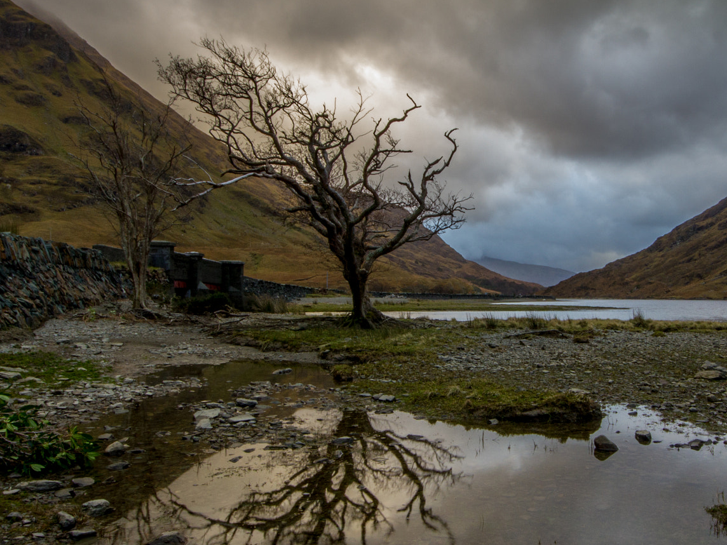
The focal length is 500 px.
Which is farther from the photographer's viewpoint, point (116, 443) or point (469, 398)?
point (469, 398)

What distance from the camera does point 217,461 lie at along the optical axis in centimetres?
846

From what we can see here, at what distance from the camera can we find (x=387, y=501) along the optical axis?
6.68 meters

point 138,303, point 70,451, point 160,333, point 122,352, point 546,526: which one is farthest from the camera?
point 138,303

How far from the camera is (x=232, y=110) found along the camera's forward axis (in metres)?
28.9

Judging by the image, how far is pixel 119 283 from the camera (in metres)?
38.9

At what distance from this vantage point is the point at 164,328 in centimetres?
2880

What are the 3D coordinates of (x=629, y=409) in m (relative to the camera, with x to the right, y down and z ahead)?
(6.26, 3.23, 10.71)

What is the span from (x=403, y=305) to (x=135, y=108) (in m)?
39.0

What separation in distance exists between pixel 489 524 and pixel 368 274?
78.5 ft

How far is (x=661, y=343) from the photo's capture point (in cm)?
2209

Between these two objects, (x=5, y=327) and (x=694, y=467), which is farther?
(x=5, y=327)

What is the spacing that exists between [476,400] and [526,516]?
18.5 ft

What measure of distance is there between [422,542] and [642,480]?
354 cm

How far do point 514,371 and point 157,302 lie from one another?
96.4 feet

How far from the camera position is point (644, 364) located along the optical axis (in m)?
16.3

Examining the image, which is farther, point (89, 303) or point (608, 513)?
point (89, 303)

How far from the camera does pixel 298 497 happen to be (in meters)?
6.90

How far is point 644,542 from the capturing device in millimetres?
5014

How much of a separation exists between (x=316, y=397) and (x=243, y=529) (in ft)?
23.2

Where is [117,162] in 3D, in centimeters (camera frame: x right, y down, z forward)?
(-1346, -628, 3279)

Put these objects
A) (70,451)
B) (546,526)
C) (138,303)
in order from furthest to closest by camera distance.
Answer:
(138,303) > (70,451) > (546,526)

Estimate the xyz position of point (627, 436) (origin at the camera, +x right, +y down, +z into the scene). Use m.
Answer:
(5.08, 3.17, 8.76)
